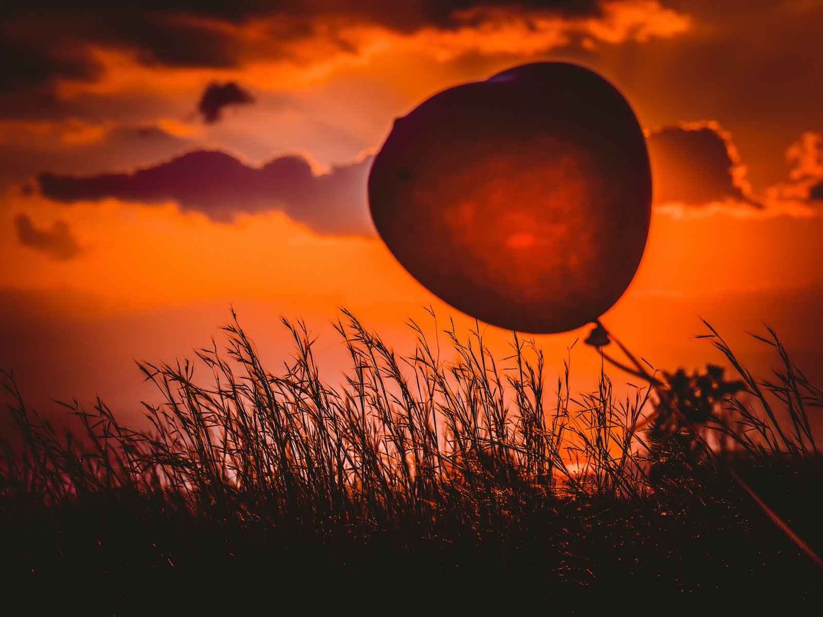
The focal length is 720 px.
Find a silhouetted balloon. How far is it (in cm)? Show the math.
Pixel: (519, 196)
Edge pixels: (369, 188), (650, 203)
Apparent span = √((650 - 369)² + (203 - 188)²) = 281 px
Physical span ≈ 27.0 cm
Depth = focal length × physical span / apparent span = 720 × 27.0 / 281 = 69.2 cm
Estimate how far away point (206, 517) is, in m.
0.895
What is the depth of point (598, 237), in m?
0.689
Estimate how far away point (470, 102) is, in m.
0.692
